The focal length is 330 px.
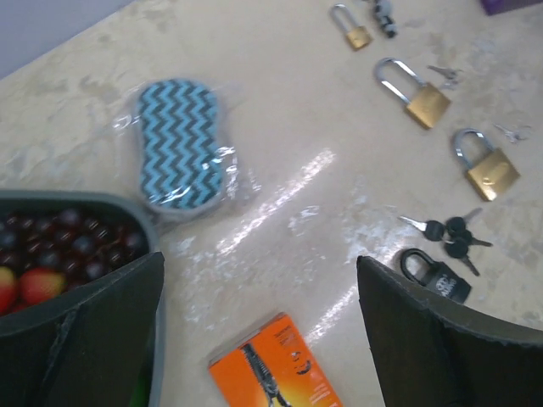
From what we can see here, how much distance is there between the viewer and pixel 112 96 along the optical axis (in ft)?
1.30

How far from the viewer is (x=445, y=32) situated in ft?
1.64

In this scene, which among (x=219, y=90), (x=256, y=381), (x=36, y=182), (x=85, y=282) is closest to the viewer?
(x=85, y=282)

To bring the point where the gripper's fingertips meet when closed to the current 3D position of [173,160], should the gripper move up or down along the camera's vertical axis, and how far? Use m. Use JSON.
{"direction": "up", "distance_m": 0.071}

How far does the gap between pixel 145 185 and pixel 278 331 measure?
0.20 meters

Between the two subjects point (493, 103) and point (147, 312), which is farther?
point (493, 103)

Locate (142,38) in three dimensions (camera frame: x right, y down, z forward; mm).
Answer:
(-171, -213, 417)

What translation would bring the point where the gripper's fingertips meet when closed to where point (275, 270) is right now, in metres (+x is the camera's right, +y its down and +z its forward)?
(0.006, 0.051, 0.241)

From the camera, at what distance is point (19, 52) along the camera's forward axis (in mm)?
373

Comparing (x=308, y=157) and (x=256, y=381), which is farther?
(x=308, y=157)

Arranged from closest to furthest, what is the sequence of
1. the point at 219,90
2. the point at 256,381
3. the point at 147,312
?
the point at 147,312 → the point at 256,381 → the point at 219,90

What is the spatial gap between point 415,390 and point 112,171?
0.38m

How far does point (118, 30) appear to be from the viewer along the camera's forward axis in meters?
0.41

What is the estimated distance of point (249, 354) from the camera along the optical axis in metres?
0.34

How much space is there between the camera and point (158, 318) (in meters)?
0.30

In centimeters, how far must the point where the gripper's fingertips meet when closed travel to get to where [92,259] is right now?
23.3

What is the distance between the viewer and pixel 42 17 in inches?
14.21

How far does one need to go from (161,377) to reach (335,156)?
31.4 centimetres

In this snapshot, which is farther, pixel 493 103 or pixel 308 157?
pixel 493 103

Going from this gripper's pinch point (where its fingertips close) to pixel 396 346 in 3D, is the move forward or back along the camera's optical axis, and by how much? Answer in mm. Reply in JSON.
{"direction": "back", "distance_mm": 50}

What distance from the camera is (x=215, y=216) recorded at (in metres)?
0.39

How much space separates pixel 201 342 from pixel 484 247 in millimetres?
383

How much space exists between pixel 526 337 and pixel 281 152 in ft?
1.22

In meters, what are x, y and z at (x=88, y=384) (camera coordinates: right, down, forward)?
(-0.051, 0.048, 0.088)

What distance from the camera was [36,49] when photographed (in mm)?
382

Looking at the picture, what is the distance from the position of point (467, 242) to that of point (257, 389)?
0.32m

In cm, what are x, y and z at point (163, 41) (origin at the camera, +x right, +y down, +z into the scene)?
(-14.6, -21.2, 42.1)
